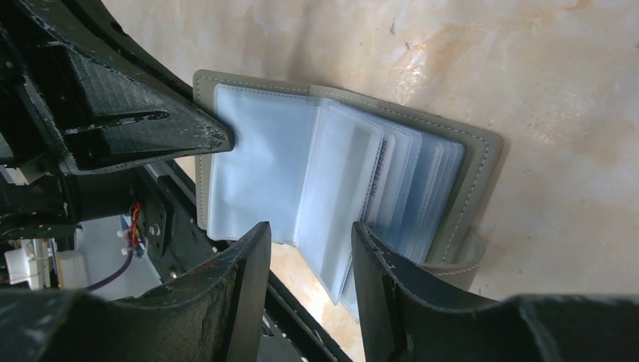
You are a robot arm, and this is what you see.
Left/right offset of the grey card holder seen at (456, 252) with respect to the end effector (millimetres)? Right by 62 mm
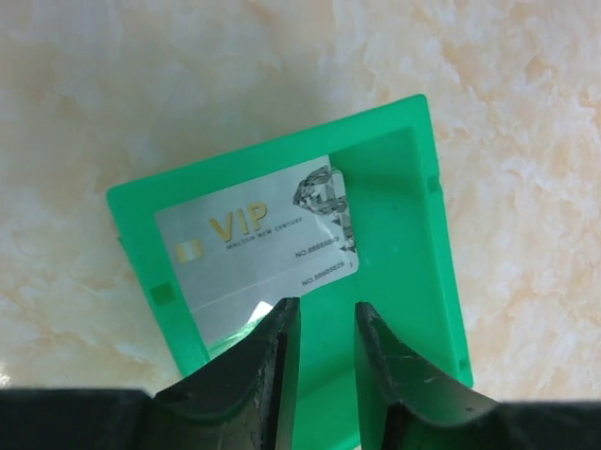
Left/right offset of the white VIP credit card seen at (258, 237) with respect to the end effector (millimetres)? Left by 30 mm
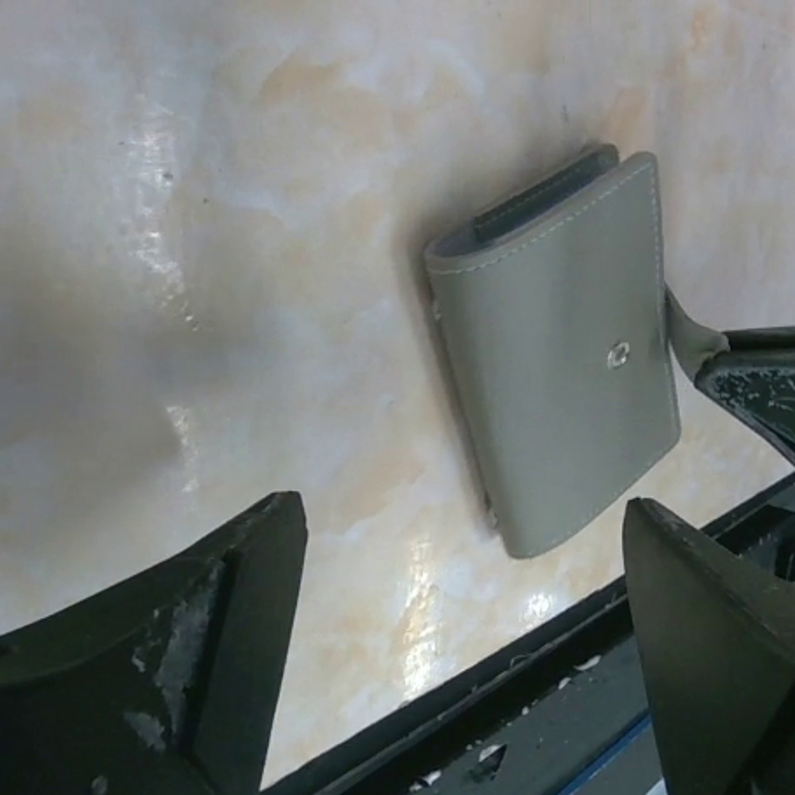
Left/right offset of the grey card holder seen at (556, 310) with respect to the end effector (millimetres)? Right by 26 mm
